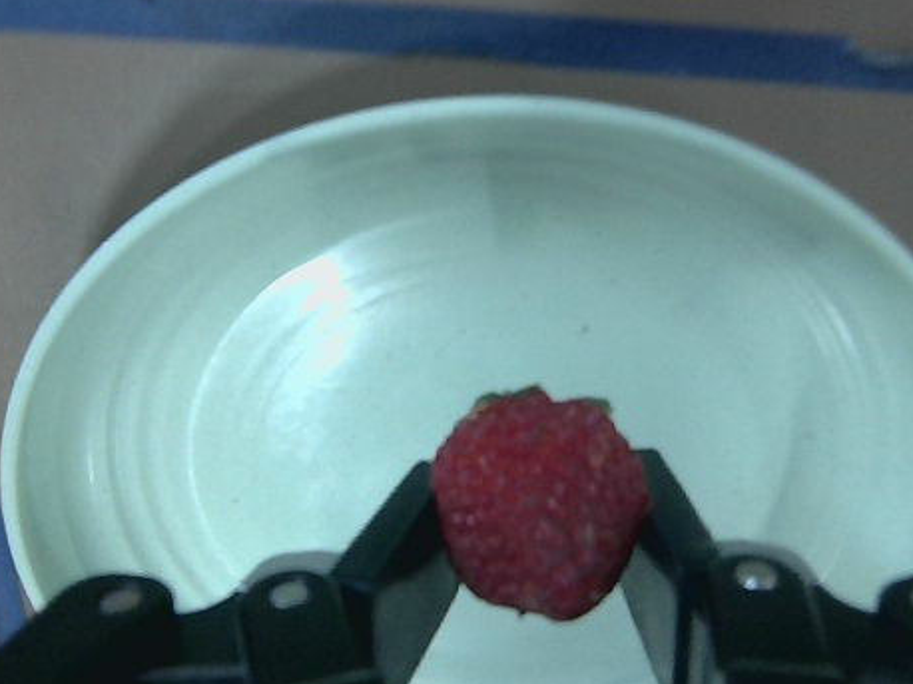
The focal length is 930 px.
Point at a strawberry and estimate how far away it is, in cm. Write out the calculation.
Location: (541, 493)
Edge pixels: (512, 607), (560, 401)
Apparent span = sqrt((560 - 512)^2 + (607 - 401)^2) = 212 px
True span: about 2.8 cm
Distance from the camera = focal length * true span / apparent span = 930 * 2.8 / 212 = 12.3 cm
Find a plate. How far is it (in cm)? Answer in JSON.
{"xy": [280, 338], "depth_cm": 18.4}
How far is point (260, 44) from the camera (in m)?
0.164
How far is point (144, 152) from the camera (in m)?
0.174
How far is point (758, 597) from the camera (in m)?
0.106
